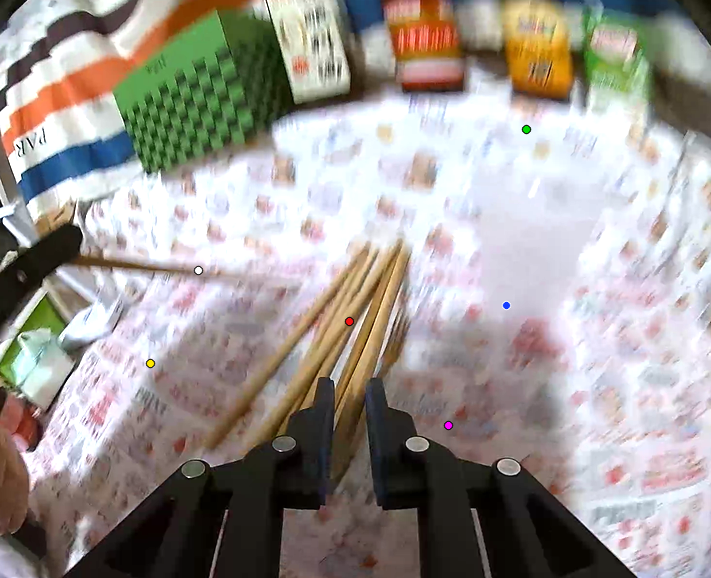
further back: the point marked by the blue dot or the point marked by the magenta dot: the point marked by the blue dot
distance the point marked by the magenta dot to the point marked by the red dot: 11.2 cm
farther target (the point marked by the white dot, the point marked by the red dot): the point marked by the white dot
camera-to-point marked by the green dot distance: 18.8 cm
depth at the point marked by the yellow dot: 23.7 cm
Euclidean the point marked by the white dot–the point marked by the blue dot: 36.4 cm
